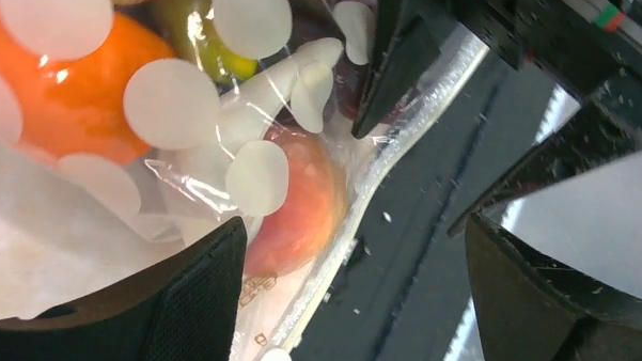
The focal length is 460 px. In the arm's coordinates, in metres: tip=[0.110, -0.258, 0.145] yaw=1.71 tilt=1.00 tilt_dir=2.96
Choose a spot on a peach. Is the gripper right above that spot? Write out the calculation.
Peach: at (299, 226)
Spot straight below the gripper: (305, 217)
Offset right in the image ≈ -0.002 m
Offset up in the image ≈ -0.005 m
Image right, in the arm's axes = (cos(yaw), sin(yaw)) = (cos(1.71), sin(1.71)) = (-0.139, 0.990)
Image up, in the arm's axes = (-sin(yaw), cos(yaw)) = (-0.990, -0.139)
Move = offset right * image right + offset up * image up = -0.002 * (-0.139, 0.990) + (-0.005) * (-0.990, -0.139) = (0.005, -0.001) m
Goal = tip + move = (0.110, -0.258) + (0.005, -0.001) = (0.115, -0.259) m
Length of the move = sqrt(0.005^2 + (-0.001)^2) = 0.005 m
Lined up (within 0.02 m)? 0.005 < 0.02, so yes
